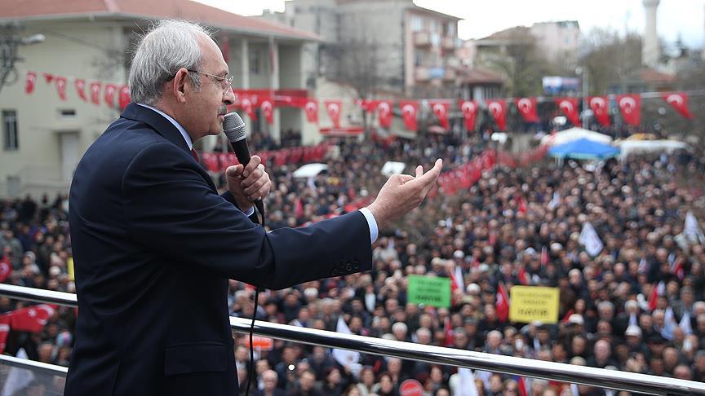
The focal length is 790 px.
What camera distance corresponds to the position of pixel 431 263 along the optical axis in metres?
12.7

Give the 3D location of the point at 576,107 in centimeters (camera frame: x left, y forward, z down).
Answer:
(-800, 2830, -322)

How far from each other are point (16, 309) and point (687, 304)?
719cm

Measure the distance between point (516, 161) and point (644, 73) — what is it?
43790 millimetres

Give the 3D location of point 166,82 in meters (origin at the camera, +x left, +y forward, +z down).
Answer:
(0.43, 1.81, -0.26)

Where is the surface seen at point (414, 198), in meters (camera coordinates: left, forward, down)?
(-0.14, 1.82, 0.00)

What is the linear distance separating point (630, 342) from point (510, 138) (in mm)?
29744

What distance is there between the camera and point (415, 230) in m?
15.5

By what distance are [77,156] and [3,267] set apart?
20.3 metres

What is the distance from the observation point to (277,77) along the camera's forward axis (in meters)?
41.8

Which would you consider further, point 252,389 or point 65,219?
point 65,219

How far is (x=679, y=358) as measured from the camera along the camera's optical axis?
6.74 metres

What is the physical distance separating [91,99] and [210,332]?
84.6 ft

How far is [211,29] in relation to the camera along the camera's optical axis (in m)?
2.12

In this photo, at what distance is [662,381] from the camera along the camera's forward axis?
1896 millimetres

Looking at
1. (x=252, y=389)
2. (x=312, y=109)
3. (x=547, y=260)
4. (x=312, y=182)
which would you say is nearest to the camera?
(x=252, y=389)

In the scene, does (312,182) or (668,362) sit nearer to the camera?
(668,362)

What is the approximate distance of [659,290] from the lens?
1009 centimetres

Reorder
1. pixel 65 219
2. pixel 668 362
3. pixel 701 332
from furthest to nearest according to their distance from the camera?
pixel 65 219 > pixel 701 332 > pixel 668 362

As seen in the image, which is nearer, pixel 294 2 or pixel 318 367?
pixel 318 367

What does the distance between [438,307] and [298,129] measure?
108 ft

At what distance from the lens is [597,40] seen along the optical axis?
2453 inches

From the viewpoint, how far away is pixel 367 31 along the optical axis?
56.8 meters
